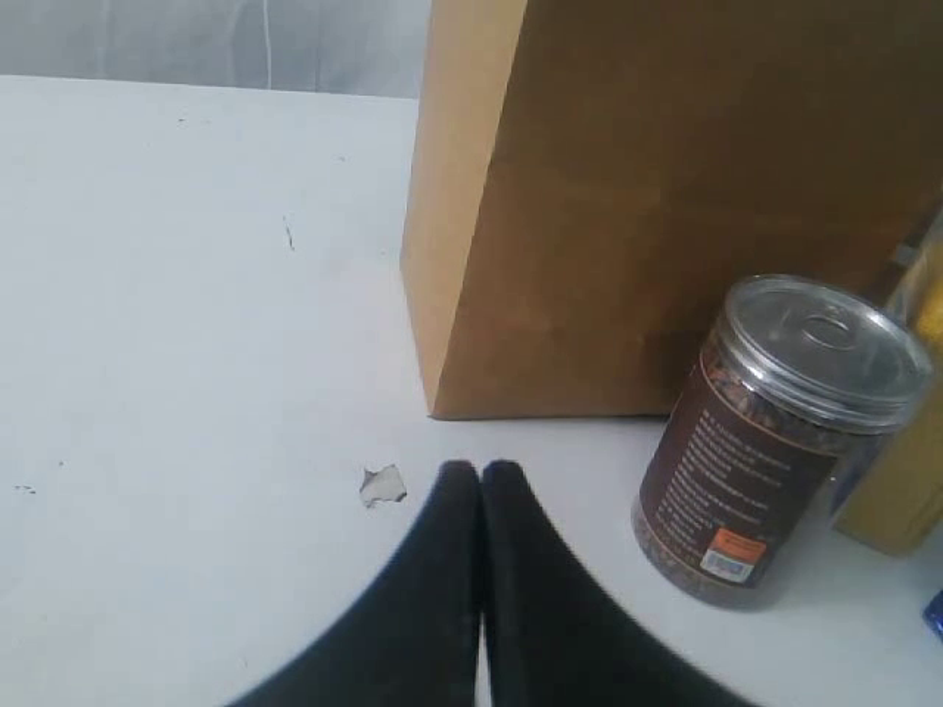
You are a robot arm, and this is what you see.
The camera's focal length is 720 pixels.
How far away does the scrap sit from the point where this was shot?
32.6 centimetres
What's your best estimate of how long the can is?
13.8 centimetres
Report the depth value at the bag.
29.1 centimetres
